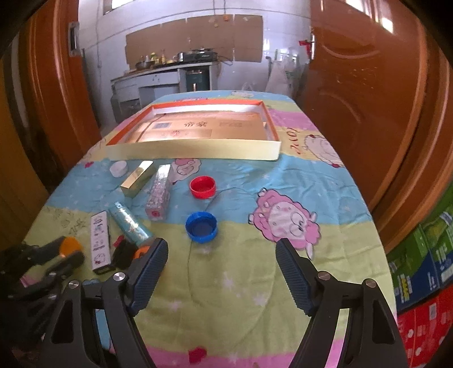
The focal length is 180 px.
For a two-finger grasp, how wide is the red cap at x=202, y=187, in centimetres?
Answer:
Approx. 3 centimetres.
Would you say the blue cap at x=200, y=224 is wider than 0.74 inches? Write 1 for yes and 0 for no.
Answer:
1
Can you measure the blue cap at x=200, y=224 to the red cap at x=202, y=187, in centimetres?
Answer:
Approx. 6 centimetres.
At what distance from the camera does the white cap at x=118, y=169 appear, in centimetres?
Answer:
Approx. 24 centimetres.
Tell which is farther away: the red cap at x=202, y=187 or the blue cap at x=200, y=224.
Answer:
The red cap.
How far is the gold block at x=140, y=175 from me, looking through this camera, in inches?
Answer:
Approx. 9 inches.
